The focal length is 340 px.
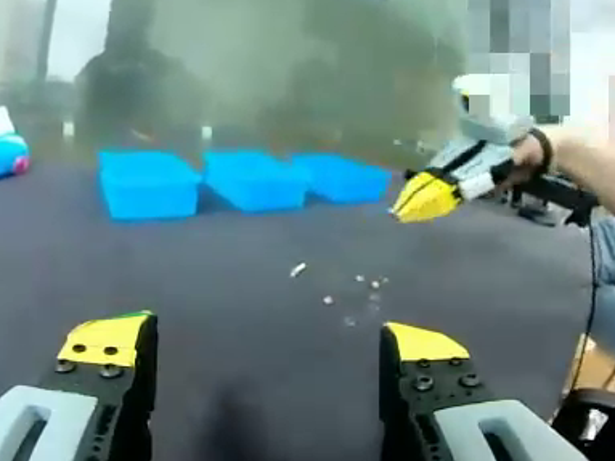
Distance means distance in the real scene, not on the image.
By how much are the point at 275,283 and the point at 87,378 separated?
24.3 cm

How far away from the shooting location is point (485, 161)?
0.30 metres

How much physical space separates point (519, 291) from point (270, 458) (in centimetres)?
33.1

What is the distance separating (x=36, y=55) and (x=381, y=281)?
658mm

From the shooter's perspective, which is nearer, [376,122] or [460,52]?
[376,122]

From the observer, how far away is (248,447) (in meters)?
0.15

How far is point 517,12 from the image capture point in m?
0.85

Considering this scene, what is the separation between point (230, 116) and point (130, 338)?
67.0 centimetres

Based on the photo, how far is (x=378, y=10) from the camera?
80.2cm

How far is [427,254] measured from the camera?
0.42 metres

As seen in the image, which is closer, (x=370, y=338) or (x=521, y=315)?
(x=370, y=338)

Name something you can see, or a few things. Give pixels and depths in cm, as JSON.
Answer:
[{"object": "dark tabletop", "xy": [233, 304], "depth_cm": 26.5}]

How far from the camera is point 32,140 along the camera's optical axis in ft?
1.51

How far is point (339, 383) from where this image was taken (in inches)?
7.99

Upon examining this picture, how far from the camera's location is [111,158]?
0.43 meters

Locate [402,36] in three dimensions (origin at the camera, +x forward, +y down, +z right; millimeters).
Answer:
(888, -576, 304)

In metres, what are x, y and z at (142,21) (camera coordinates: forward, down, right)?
(0.494, -0.385, -0.307)

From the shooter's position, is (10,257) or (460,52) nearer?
(10,257)
